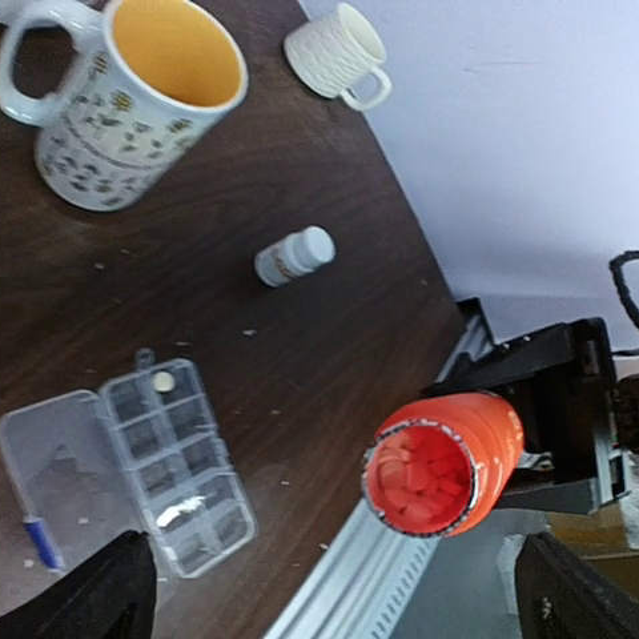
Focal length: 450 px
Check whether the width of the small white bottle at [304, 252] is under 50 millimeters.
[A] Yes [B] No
[A] Yes
